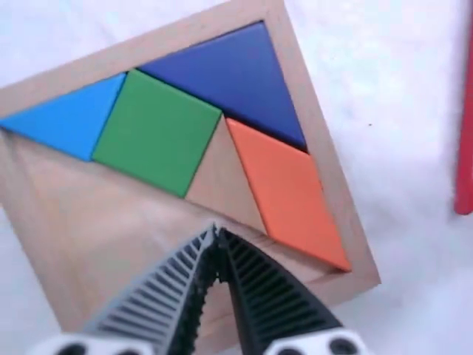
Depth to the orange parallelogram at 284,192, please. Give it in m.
0.127
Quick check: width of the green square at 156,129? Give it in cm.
3.5
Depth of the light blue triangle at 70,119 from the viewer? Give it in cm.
11.8
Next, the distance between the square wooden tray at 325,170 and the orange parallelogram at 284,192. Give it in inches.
0.7
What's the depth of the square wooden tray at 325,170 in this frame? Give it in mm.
130
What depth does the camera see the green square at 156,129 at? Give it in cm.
12.1
